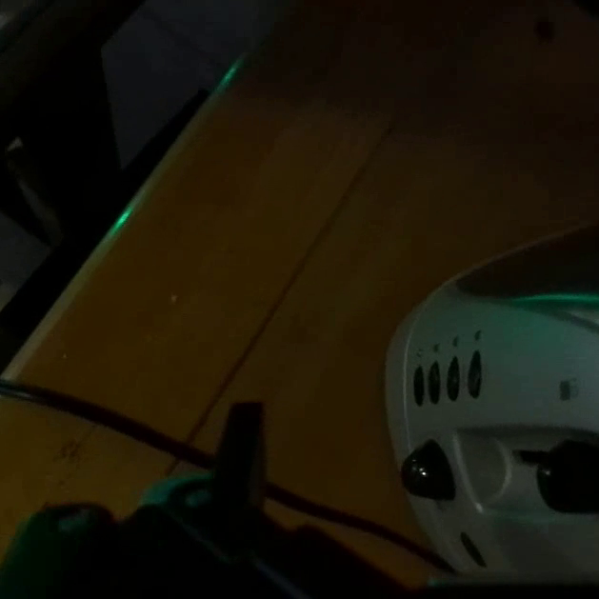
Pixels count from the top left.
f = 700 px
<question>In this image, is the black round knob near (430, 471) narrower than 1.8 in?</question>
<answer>yes</answer>
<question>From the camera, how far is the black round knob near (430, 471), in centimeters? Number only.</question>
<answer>27.3</answer>
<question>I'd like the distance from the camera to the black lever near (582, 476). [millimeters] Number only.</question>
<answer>197</answer>
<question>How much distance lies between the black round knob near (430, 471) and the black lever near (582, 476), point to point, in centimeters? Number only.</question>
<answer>8.3</answer>
